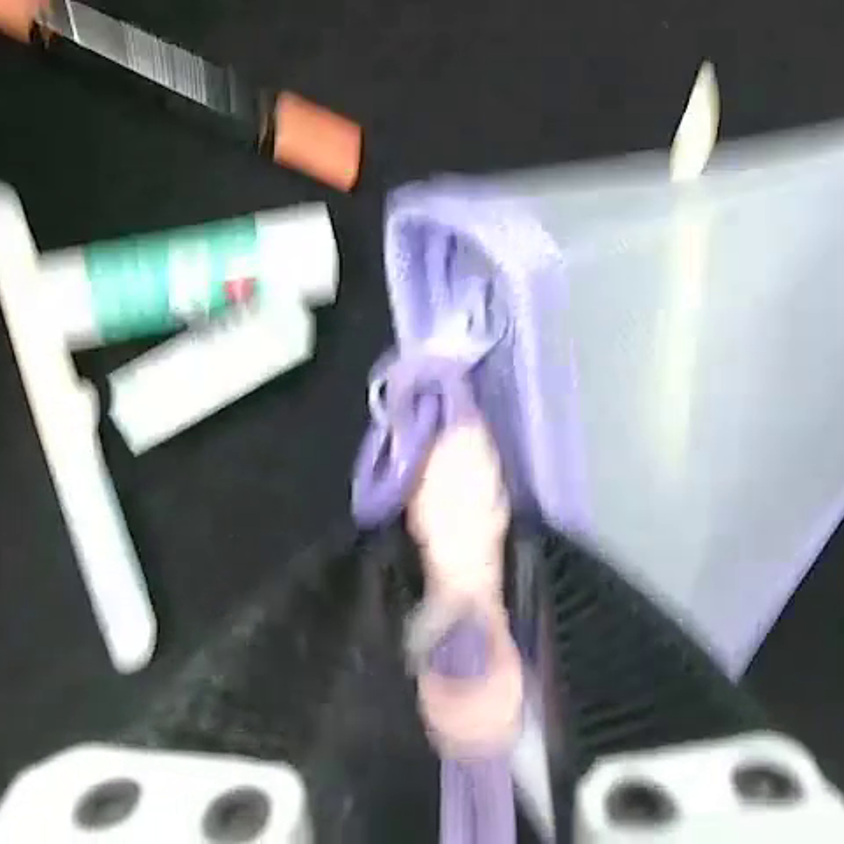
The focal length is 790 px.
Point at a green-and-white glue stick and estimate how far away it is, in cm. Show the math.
Position in the image: (113, 291)
Opposite edges: (46, 303), (337, 250)
Size in the image = √((337 − 46)² + (303 − 250)²) = 296 px
Real size ≈ 8.3 cm
Distance from the camera = focal length × real size ÷ size in the image = 790 × 8.3 ÷ 296 = 22.2 cm
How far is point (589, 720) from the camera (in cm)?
8.4
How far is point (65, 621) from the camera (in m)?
0.24
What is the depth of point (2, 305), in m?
0.24
